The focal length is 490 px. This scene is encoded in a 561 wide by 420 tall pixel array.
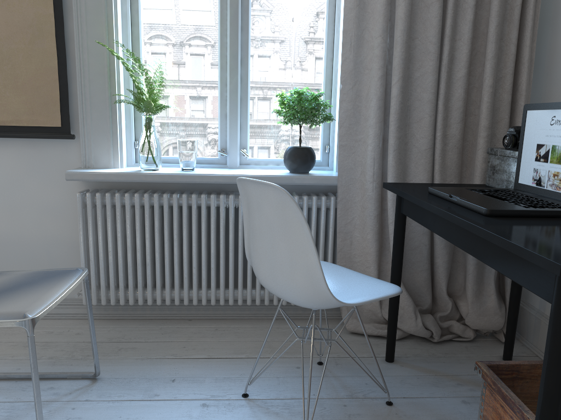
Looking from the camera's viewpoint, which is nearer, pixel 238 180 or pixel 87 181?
pixel 238 180

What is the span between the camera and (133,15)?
7.54 ft

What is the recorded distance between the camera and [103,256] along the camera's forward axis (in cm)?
228

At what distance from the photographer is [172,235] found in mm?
2387

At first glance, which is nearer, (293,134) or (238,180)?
(238,180)

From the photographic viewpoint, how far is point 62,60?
2194mm

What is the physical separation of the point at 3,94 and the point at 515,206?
7.09 feet

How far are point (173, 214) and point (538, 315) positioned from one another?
1.72 metres

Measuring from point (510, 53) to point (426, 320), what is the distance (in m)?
1.23

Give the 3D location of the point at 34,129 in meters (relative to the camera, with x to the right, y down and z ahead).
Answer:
(-1.14, -0.41, 2.25)

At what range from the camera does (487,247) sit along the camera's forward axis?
48.3 inches

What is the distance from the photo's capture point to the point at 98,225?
2243mm

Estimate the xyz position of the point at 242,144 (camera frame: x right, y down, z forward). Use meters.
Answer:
(-0.19, -0.38, 2.45)

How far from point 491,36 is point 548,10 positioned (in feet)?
1.23

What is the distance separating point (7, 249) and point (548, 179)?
2361 millimetres

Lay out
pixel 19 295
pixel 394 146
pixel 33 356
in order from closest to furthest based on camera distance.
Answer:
pixel 33 356 → pixel 19 295 → pixel 394 146

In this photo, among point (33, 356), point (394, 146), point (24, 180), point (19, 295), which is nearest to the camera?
point (33, 356)

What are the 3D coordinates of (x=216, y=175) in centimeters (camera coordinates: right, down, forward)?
(-29, -20, 219)

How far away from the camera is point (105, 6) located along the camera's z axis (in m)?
2.17

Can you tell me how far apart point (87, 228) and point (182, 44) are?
3.30ft

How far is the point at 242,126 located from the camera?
243cm

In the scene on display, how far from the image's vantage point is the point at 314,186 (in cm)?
242

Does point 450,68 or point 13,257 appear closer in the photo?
point 450,68
